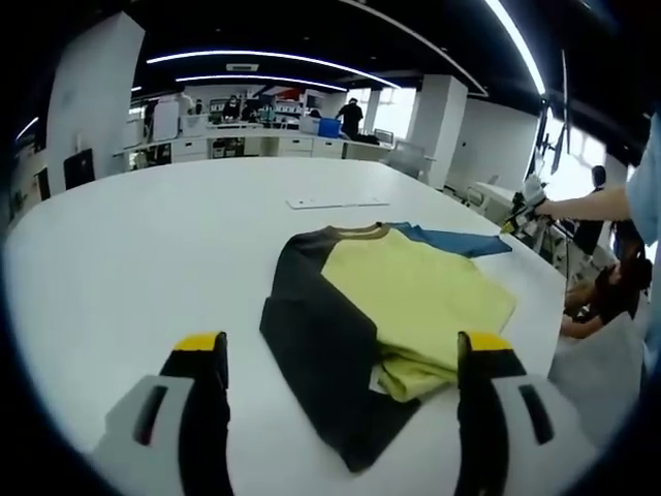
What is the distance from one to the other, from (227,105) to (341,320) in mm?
6180

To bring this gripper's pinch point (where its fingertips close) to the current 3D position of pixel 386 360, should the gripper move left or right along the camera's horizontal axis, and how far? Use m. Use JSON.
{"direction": "right", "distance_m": 0.050}

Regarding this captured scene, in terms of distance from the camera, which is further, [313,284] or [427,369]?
[313,284]

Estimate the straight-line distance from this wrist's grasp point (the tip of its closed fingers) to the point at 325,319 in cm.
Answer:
9.1

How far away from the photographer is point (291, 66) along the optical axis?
14.139ft

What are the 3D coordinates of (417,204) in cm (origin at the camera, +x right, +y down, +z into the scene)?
(25.8, -12.8, 68.2)

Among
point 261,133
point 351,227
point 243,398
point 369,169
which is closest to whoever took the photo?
point 243,398

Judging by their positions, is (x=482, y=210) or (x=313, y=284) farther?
(x=482, y=210)

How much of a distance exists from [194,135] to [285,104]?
421.2 centimetres

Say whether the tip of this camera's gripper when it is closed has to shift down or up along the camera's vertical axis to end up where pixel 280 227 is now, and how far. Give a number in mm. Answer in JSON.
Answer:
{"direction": "up", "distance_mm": 79}

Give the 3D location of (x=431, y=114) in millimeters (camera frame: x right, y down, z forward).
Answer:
(1846, -2596, 3563)

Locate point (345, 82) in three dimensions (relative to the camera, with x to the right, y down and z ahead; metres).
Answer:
(0.172, -4.879, 5.311)

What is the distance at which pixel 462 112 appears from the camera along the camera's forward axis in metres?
3.456

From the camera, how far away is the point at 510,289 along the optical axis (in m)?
0.344

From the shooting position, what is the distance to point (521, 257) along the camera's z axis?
0.492 m

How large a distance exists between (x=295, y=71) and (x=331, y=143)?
14.478ft

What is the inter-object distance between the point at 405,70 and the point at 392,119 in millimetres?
1475

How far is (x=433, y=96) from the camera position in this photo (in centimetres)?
338.8

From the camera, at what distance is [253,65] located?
3899mm

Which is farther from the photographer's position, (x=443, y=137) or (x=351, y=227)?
(x=443, y=137)

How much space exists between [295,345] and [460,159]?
5341 millimetres

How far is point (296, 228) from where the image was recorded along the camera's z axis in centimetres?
41.4

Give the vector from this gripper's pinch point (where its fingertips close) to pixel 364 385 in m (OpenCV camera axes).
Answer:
(0.024, 0.077, 0.039)

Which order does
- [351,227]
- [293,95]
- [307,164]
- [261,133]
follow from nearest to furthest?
[351,227]
[307,164]
[261,133]
[293,95]

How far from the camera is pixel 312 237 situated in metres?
0.369

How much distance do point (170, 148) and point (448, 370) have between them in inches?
96.46

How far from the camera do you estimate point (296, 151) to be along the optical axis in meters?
2.253
